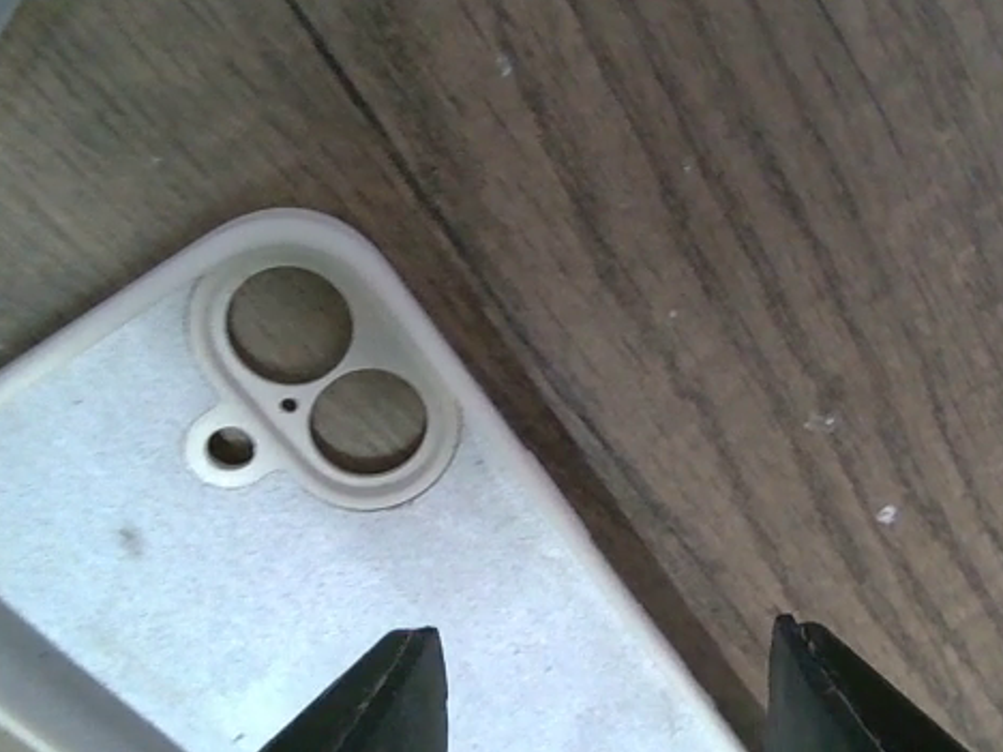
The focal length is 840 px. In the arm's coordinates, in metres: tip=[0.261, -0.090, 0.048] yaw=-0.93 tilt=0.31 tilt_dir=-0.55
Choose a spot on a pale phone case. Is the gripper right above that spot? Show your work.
Pale phone case: at (144, 603)
Going straight down, the gripper lands at: (530, 509)
Offset right in the image ≈ -0.057 m
Offset up in the image ≈ -0.006 m
Image right, in the arm's axes = (cos(yaw), sin(yaw)) = (cos(-0.93), sin(-0.93)) = (0.598, -0.802)
Image up, in the arm's axes = (-sin(yaw), cos(yaw)) = (0.802, 0.598)
Move = offset right × image right + offset up × image up = -0.057 × (0.598, -0.802) + (-0.006) × (0.802, 0.598) = (-0.039, 0.042) m
Goal = tip + move = (0.261, -0.090) + (-0.039, 0.042) = (0.222, -0.048) m
Length of the move = √((-0.039)² + 0.042²) = 0.057 m
Lined up (within 0.02 m)? 0.057 ≥ 0.02, so no
